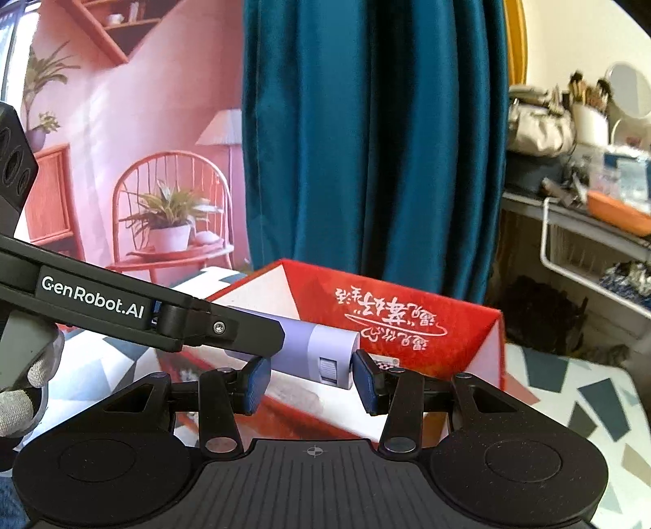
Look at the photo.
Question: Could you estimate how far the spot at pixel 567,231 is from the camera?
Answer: I'd say 42 cm.

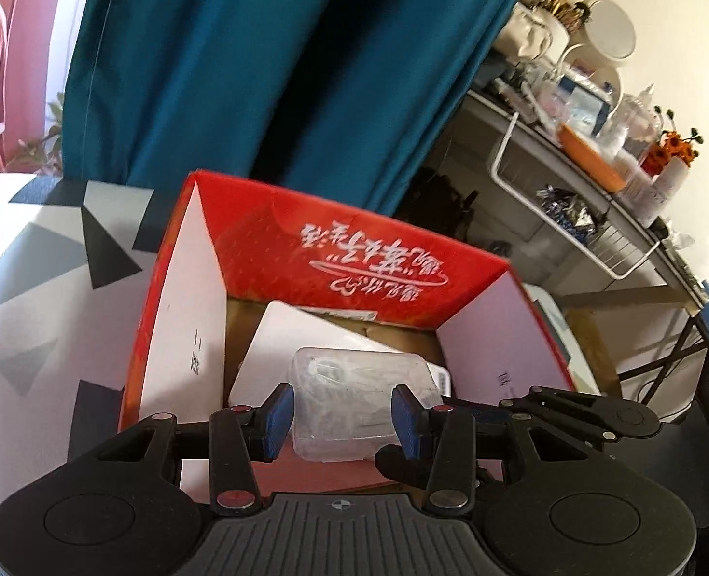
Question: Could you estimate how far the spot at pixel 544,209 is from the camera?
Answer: I'd say 56 cm.

